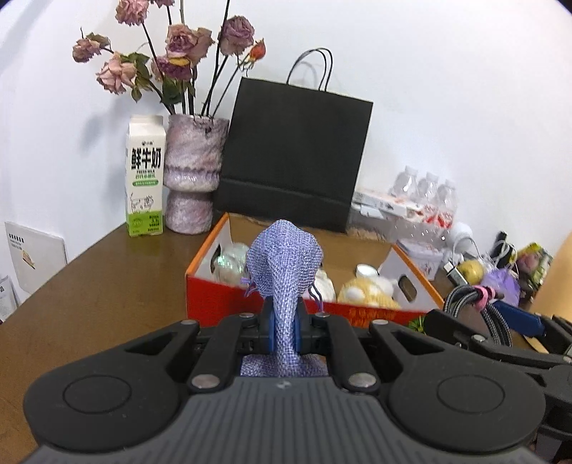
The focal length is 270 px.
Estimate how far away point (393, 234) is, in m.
0.582
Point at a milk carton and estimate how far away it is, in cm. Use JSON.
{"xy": [146, 136], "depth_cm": 41.1}
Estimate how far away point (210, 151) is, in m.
0.468
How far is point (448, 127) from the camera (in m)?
0.536
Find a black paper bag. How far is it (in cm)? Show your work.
Pixel: (292, 152)
Opposite edges: (226, 141), (358, 167)
Size in the image = sqrt((358 - 226)^2 + (167 - 141)^2) = 135 px
Actual size ≈ 24.8 cm
Distance = focal length * actual size / size in the image = 270 * 24.8 / 135 = 49.6 cm
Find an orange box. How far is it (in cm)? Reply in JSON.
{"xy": [211, 300], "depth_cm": 27.4}
